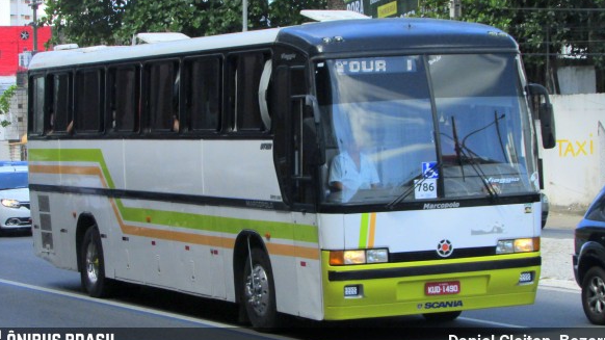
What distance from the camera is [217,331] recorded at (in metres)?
13.0

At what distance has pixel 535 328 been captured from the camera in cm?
1262

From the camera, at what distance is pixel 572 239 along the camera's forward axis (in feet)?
73.6

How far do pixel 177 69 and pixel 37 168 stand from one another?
516cm

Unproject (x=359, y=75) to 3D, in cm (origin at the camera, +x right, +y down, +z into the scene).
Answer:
(54, -91, 1114)

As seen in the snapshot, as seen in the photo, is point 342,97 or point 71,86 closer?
point 342,97

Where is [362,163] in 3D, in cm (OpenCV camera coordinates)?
(56, -6, 1090)

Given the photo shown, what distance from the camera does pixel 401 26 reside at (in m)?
11.7

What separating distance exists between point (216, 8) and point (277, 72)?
2827 centimetres

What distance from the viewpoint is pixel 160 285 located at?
14.9m

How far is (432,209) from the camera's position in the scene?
11.0m

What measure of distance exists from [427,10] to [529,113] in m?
23.6

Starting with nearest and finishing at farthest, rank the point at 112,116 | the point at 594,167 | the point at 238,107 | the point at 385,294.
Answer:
1. the point at 385,294
2. the point at 238,107
3. the point at 112,116
4. the point at 594,167

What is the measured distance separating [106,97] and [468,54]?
6.43 metres

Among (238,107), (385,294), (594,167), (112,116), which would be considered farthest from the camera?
(594,167)

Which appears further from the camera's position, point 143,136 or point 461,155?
point 143,136

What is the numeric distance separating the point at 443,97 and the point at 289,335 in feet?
10.2

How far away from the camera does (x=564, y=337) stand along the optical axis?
11.8m

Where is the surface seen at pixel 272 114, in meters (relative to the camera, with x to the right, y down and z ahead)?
(-0.30, -0.57, 11.92)

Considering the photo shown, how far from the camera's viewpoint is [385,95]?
11157 mm

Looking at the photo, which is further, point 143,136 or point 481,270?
point 143,136

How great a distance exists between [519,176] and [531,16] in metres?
22.6

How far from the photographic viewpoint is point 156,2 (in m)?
39.0
